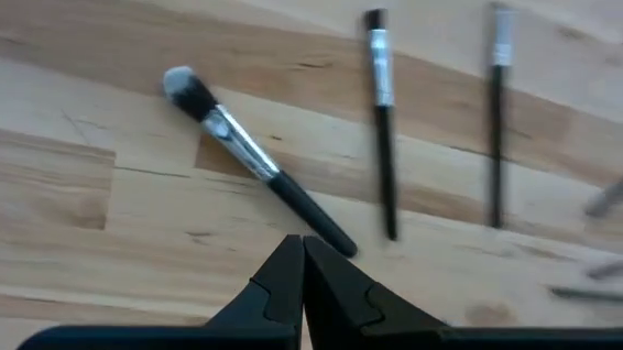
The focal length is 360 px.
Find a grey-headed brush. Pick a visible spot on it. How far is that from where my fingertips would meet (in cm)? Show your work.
Where the fingertips would meet: at (306, 255), depth ≈ 11.0 cm
Grey-headed brush: at (248, 156), depth ≈ 19.5 cm
Forward = object depth - fingertip depth = 19.5 - 11.0 = 8.5 cm
Right of the fingertips ≈ -2.4 cm
Down from the fingertips ≈ -3.9 cm
Straight-line distance = √(forward² + right² + down²) = √(8.5² + (-2.4)² + (-3.9)²) = 9.7 cm
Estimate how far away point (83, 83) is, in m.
0.17
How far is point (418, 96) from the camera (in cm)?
20.7
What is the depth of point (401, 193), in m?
0.22
